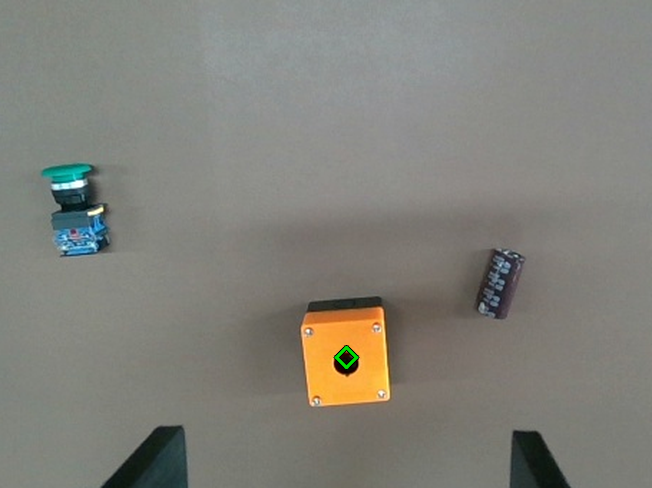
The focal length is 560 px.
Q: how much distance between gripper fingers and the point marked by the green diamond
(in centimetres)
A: 33.7
